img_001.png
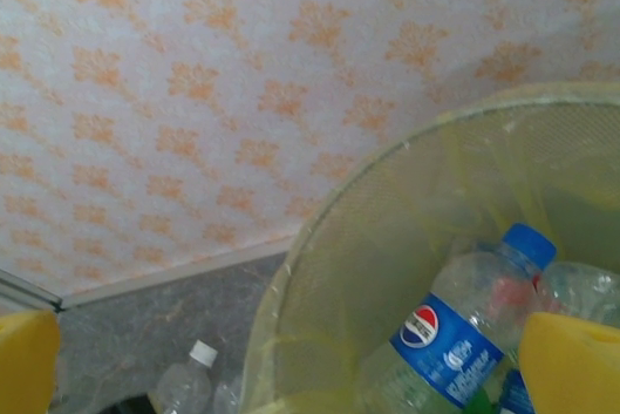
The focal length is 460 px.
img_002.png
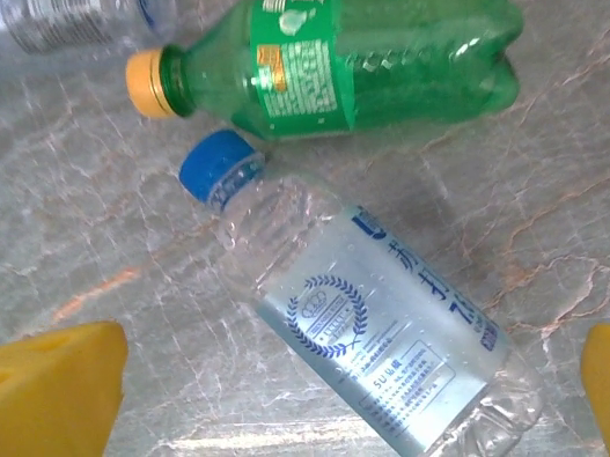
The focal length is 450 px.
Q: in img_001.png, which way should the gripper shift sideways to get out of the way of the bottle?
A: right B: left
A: B
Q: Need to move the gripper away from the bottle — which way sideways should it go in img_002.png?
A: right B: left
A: B
